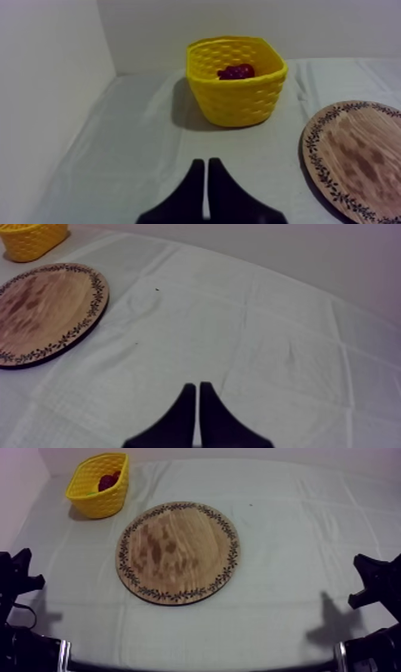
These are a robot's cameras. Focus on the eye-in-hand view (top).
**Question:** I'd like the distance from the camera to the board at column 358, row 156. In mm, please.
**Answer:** Approx. 333 mm.

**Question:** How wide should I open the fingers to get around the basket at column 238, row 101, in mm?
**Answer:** Approx. 174 mm.

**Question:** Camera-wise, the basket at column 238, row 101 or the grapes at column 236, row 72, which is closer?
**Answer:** The basket.

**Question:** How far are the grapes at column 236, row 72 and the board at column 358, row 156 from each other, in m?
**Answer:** Approx. 0.320 m.

